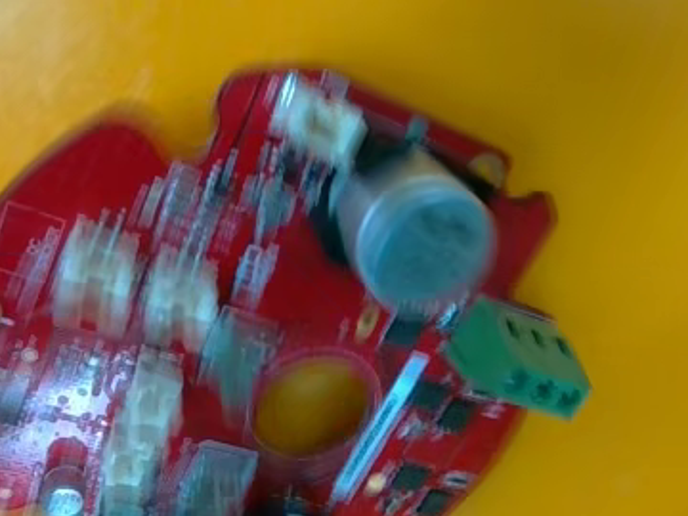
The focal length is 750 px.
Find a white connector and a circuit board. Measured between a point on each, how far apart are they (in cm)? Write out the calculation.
White connector: at (304, 117), depth: about 9.9 cm
Circuit board: at (18, 385), depth: about 10.9 cm
Gap across the image: about 5.5 cm
Depth gap = 10.9 - 9.9 = 1.0 cm
Distance = sqrt(gap across the image^2 + depth gap^2) = sqrt(5.5^2 + 1.0^2) = 5.6 cm
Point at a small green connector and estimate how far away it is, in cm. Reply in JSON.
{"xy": [499, 350], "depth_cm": 10.8}
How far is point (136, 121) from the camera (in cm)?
10.2
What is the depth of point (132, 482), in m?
0.119
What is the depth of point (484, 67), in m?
0.105
